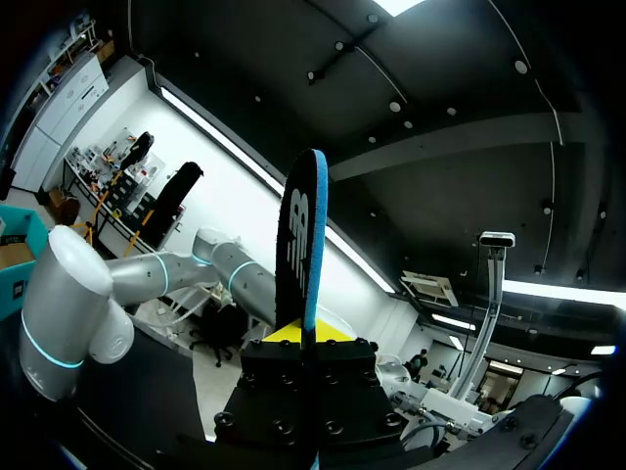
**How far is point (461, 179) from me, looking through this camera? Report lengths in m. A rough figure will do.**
Point (461, 179) sits about 1.87 metres away.

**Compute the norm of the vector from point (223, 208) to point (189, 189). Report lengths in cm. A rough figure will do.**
It comes to 96 centimetres.

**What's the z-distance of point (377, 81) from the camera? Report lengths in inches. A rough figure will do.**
The camera is 60 inches from point (377, 81).

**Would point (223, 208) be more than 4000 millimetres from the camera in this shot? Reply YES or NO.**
NO.

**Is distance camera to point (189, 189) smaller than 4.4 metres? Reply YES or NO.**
YES.

